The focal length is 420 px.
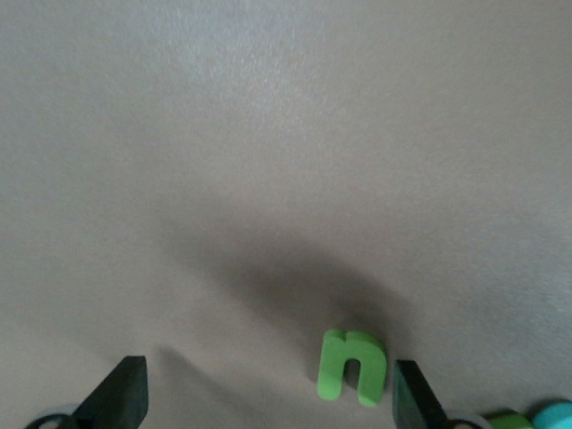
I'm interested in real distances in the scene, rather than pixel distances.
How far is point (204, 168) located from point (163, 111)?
0.025 m

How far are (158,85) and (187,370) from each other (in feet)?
0.355

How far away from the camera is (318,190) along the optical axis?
0.493 ft

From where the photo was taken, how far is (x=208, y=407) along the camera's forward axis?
16.5cm

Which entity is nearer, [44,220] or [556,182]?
[556,182]

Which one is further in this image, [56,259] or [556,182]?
[56,259]

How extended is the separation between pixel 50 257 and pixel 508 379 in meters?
0.180

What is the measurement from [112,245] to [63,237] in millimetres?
20

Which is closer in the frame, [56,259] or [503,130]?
[503,130]

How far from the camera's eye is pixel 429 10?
13.9 cm

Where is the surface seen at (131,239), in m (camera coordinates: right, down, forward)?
(-0.058, 0.009, 0.160)

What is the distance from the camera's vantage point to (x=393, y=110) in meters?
0.144

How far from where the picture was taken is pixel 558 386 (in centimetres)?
14.9

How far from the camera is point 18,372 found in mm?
172

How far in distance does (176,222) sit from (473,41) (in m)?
0.121

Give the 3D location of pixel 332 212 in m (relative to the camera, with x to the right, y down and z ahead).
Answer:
(0.017, -0.001, 0.151)

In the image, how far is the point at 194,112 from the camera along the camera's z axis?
0.152 meters

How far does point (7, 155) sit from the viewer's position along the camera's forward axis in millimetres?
161

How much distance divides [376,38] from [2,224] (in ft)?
0.513

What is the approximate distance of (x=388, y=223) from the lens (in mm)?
149

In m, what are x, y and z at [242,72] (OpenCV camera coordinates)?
(-0.015, -0.050, 0.148)
